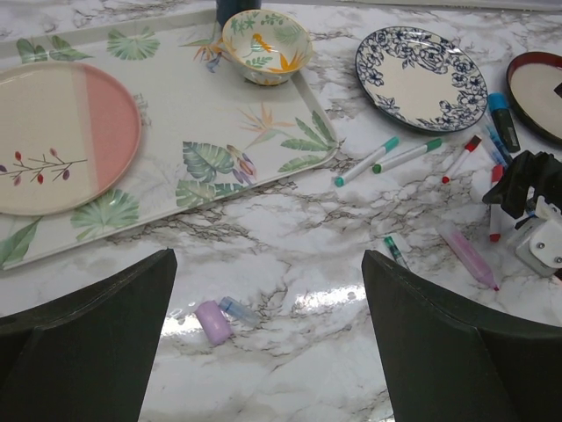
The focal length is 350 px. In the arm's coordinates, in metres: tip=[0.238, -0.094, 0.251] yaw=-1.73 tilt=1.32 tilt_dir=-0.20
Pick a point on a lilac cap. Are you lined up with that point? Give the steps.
Lilac cap: pixel (215, 325)
Spot straight below the gripper: (243, 329)
Offset right in the image: about -0.029 m
Offset up in the image: about 0.002 m
Image right, in the arm's axes = (cos(yaw), sin(yaw)) = (cos(-1.73), sin(-1.73)) = (-0.159, -0.987)
Image up, in the arm's axes = (-sin(yaw), cos(yaw)) = (0.987, -0.159)
Move = offset right * image right + offset up * image up = -0.029 * (-0.159, -0.987) + 0.002 * (0.987, -0.159) = (0.007, 0.028) m
New position = tip + move = (0.238, -0.094) + (0.007, 0.028) = (0.245, -0.066) m
Distance to move = sqrt(0.007^2 + 0.028^2) = 0.029 m
Lined up (within 0.02 m)? 0.029 >= 0.02, so no
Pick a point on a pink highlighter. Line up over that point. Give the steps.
Pink highlighter: pixel (461, 246)
Spot straight below the gripper: (243, 329)
Offset right in the image: about 0.265 m
Offset up in the image: about 0.100 m
Image right, in the arm's axes = (cos(yaw), sin(yaw)) = (cos(-1.73), sin(-1.73)) = (-0.159, -0.987)
Image up, in the arm's axes = (-sin(yaw), cos(yaw)) = (0.987, -0.159)
Move = offset right * image right + offset up * image up = 0.265 * (-0.159, -0.987) + 0.100 * (0.987, -0.159) = (0.057, -0.277) m
New position = tip + move = (0.238, -0.094) + (0.057, -0.277) = (0.295, -0.371) m
Distance to move = sqrt(0.057^2 + (-0.277)^2) = 0.283 m
Lined up to begin with (within 0.02 m)? 0.283 >= 0.02, so no
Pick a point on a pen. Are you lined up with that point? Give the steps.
Pen: pixel (389, 145)
Spot straight below the gripper: (243, 329)
Offset right in the image: about 0.191 m
Offset up in the image: about 0.246 m
Image right, in the arm's axes = (cos(yaw), sin(yaw)) = (cos(-1.73), sin(-1.73)) = (-0.159, -0.987)
Image up, in the arm's axes = (-sin(yaw), cos(yaw)) = (0.987, -0.159)
Move = offset right * image right + offset up * image up = 0.191 * (-0.159, -0.987) + 0.246 * (0.987, -0.159) = (0.212, -0.228) m
New position = tip + move = (0.238, -0.094) + (0.212, -0.228) = (0.450, -0.322) m
Distance to move = sqrt(0.212^2 + (-0.228)^2) = 0.311 m
Lined up (within 0.02 m)? 0.311 >= 0.02, so no
